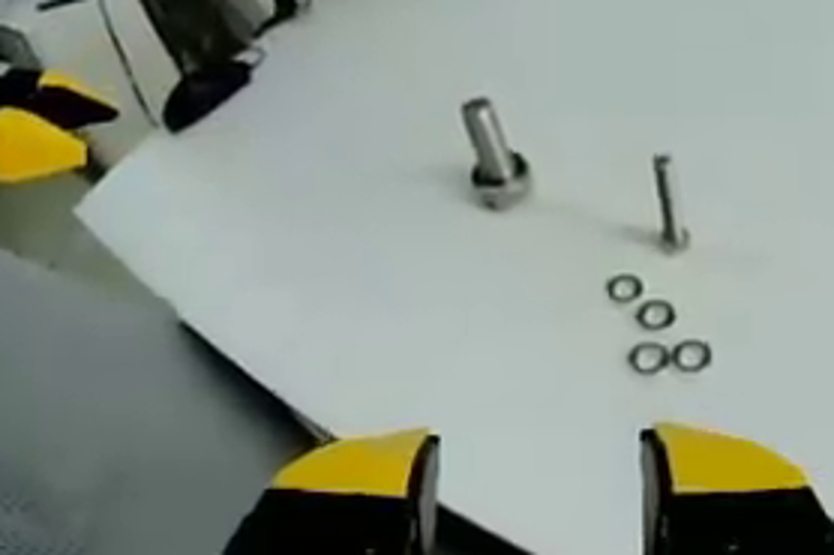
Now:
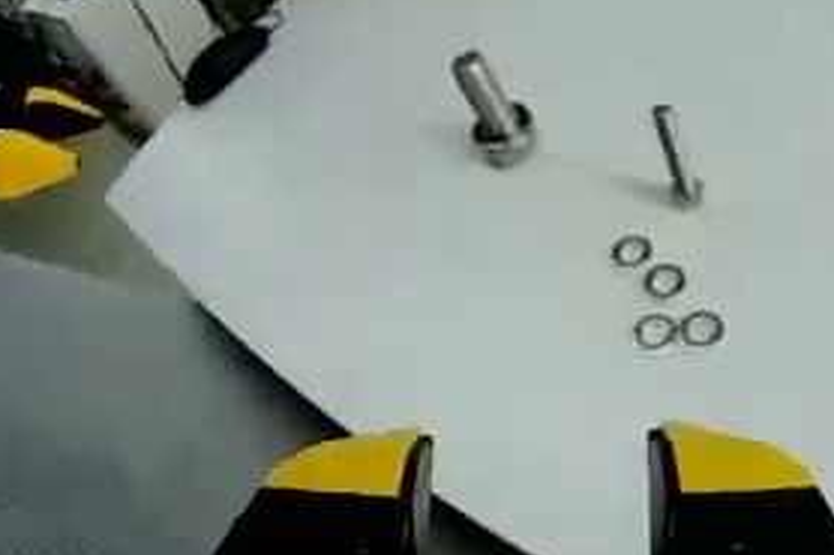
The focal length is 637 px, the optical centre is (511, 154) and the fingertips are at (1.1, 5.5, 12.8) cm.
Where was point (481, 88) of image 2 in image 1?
[486, 133]
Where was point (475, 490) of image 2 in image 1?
[474, 500]
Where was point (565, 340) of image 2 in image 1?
[561, 366]
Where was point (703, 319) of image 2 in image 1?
[693, 347]
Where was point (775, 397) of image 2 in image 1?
[760, 414]
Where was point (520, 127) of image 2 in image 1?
[517, 173]
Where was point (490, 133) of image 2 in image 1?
[488, 177]
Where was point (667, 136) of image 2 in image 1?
[664, 185]
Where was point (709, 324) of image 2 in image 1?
[698, 351]
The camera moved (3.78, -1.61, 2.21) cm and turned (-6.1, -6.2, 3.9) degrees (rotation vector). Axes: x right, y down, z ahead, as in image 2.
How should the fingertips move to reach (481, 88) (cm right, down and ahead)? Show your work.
Same point in image 1: (486, 133)
Lens distortion: small
Corrected for the turn = (486, 133) rotated by (6.1, 6.2, -3.9) degrees = (551, 64)
Parallax in x = 551 - 481 = 70 px
Pixels from centre = 551 - 511 = 40 px
Depth = (focal length * move right - pixels from centre * move ahead) / parallax = (637 * 3.78 - 40 * 2.21) / 70 = (2407.86 - 88.4) / 70 = 2319.46 / 70 = 33.1 cm
Right of the camera = (x - centre x) * depth / focal length = (481 - 511) * 33.1 / 637 = -1.6 cm
Down from the camera = (y - centre y) * depth / focal length = (88 - 154) * 33.1 / 637 = -3.4 cm
From the fingertips = (right, down, depth) - fingertips = (-1.6, -3.4, 33.1) - (1.1, 5.5, 12.8) = (-2.7, -8.9, 20.3) cm
Between the fingers? no
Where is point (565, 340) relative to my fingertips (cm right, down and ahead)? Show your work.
Same point in image 1: (561, 366)
Lens distortion: small
Corrected for the turn = (561, 366) rotated by (6.1, 6.2, -3.9) degrees = (641, 289)
Parallax in x = 641 - 565 = 76 px
Pixels from centre = 641 - 511 = 130 px
Depth = (focal length * move right - pixels from centre * move ahead) / parallax = (637 * 3.78 - 130 * 2.21) / 76 = (2407.86 - 287.3) / 76 = 2120.56 / 76 = 27.9 cm
Right of the camera ≈ 2.4 cm
Down from the camera ≈ 8.4 cm
From the fingertips = (right, down, depth) - fingertips = (2.4, 8.4, 27.9) - (1.1, 5.5, 12.8) = (1.3, 2.9, 15.1) cm
Between the fingers? no
